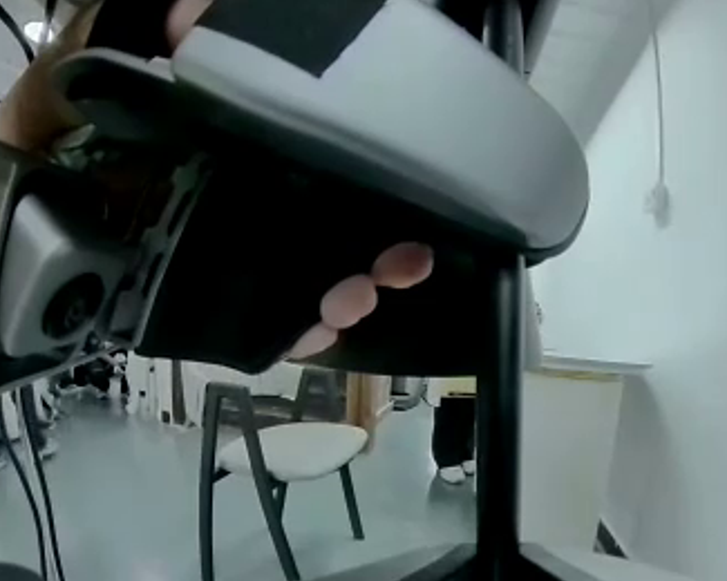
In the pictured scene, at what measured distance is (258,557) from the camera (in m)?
0.943

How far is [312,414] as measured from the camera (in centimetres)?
120.0

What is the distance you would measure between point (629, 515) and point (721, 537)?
18.39 inches

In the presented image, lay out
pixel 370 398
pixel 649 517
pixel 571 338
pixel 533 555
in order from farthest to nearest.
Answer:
pixel 370 398, pixel 571 338, pixel 649 517, pixel 533 555

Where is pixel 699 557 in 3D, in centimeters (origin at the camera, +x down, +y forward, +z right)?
(57.7, 33.7, 70.0)

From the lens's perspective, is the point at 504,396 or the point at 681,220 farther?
the point at 681,220

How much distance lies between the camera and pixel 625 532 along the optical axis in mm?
681

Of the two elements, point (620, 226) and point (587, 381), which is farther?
point (620, 226)

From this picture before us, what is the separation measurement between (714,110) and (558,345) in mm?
1662

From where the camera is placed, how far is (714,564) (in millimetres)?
285

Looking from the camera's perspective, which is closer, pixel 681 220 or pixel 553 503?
pixel 553 503

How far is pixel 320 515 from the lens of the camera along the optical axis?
1236 millimetres

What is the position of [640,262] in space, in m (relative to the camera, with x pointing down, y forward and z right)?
(-0.160, 0.973, 0.970)

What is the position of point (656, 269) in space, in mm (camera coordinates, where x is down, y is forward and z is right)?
(-127, 848, 923)

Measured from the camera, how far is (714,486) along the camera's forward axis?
0.375 meters

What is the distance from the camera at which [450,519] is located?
1.158 meters

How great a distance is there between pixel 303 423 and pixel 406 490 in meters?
0.709

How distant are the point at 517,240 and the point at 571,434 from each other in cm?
70.8

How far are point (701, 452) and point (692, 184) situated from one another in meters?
0.780

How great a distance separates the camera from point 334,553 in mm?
981

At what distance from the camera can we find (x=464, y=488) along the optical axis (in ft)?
4.743

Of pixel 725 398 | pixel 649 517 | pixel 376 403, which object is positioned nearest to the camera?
pixel 725 398

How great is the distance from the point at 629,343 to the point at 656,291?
0.790ft
